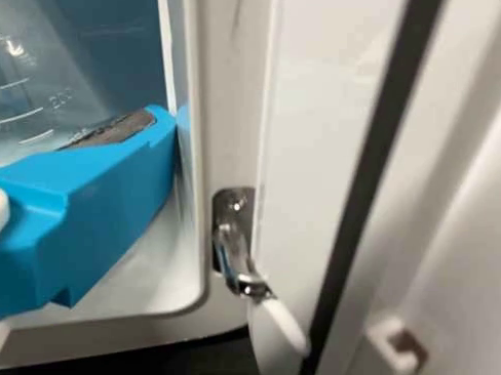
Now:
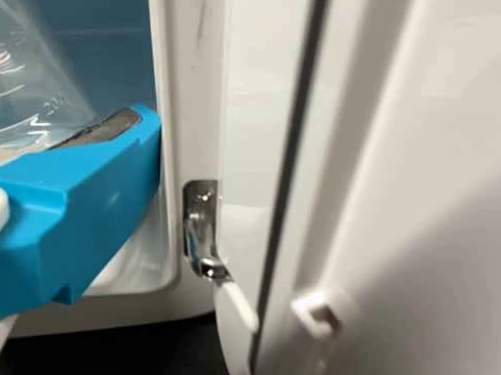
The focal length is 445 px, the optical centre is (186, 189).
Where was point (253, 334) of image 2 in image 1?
[303, 359]
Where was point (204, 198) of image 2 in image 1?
[236, 207]
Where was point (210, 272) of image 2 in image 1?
[248, 289]
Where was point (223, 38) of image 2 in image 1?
[264, 24]
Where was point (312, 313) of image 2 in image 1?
[390, 339]
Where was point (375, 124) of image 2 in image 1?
[495, 113]
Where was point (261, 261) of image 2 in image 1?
[318, 279]
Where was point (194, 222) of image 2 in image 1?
[225, 234]
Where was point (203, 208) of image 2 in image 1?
[235, 218]
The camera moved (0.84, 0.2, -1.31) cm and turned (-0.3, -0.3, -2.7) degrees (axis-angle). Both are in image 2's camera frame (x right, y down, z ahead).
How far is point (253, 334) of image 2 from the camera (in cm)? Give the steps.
Same point in image 1: (303, 359)
Lens distortion: small
Without the rotation = (303, 359) rotated by (0.3, 0.3, 2.7) degrees = (297, 362)
Shift in x = 297 - 253 = 44 px
Pixels from centre = 297 - 186 = 111 px
Depth = (focal length * move right - pixels from centre * move ahead) / shift = (445 * 0.84 - 111 * (-1.31)) / 44 = (373.8 - (-145.41)) / 44 = 519.21 / 44 = 11.8 cm
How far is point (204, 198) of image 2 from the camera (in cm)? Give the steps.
Same point in image 1: (236, 207)
Lens distortion: small
Without the rotation = (236, 207) rotated by (0.3, 0.3, 2.7) degrees = (237, 207)
Shift in x = 237 - 204 = 33 px
Pixels from centre = 237 - 186 = 51 px
Depth = (focal length * move right - pixels from centre * move ahead) / shift = (445 * 0.84 - 51 * (-1.31)) / 33 = (373.8 - (-66.81)) / 33 = 440.61 / 33 = 13.4 cm
